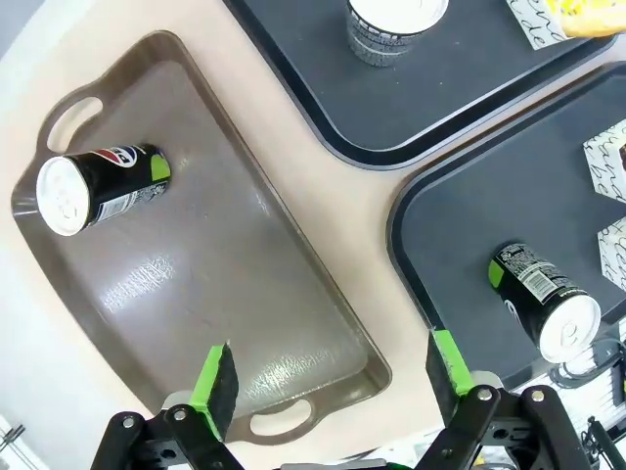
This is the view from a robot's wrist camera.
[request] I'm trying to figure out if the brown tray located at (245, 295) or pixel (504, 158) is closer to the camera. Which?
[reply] Closer: pixel (504, 158)
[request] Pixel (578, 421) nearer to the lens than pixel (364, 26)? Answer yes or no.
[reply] no
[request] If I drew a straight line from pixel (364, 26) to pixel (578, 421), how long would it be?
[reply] roughly 84.4 cm
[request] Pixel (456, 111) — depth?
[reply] I'd estimate 25.7 cm.
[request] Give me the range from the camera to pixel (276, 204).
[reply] Depth: 29.5 cm.
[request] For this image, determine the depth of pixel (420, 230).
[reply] Its depth is about 29.4 cm.
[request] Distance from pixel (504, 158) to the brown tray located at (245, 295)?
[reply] Roughly 26.4 cm.
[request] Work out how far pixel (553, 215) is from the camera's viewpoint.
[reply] Close to 28.0 cm.
